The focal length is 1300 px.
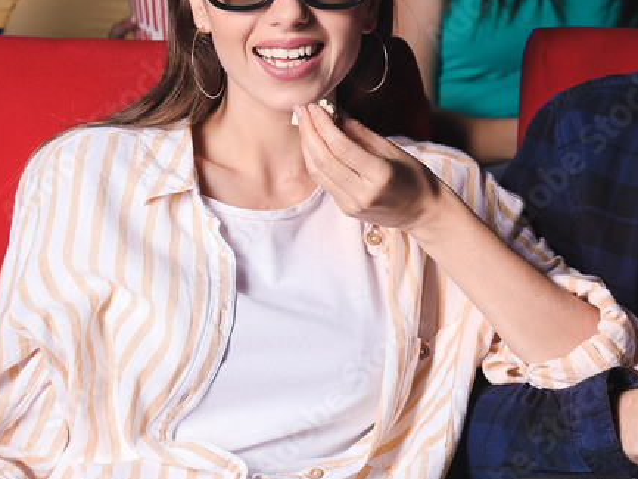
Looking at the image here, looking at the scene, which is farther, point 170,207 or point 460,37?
point 460,37

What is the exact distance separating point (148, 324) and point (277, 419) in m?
0.14

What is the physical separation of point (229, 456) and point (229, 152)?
296 mm

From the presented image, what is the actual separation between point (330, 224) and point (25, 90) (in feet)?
1.19

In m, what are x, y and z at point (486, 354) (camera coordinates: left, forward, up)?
(-0.15, 1.17, -0.10)

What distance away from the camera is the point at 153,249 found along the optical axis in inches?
45.1

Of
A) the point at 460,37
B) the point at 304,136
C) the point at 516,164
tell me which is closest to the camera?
the point at 304,136

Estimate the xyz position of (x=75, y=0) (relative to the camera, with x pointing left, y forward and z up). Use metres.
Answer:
(0.41, 2.23, 0.40)

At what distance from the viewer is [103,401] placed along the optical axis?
112 centimetres

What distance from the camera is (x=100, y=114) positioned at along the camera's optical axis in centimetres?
134

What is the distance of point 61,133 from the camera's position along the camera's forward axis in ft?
4.07

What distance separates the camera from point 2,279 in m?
1.16

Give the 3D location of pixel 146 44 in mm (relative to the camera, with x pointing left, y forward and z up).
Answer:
(180, 1374, 204)

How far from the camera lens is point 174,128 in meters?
1.22

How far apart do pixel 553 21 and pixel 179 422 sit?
1.19 meters

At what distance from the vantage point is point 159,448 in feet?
3.64

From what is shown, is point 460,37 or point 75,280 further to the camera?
point 460,37

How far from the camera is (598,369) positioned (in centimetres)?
109

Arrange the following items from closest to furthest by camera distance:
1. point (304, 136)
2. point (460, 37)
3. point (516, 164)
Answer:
1. point (304, 136)
2. point (516, 164)
3. point (460, 37)

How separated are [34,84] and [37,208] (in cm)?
23

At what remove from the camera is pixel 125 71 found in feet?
4.48

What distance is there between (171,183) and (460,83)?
3.40ft
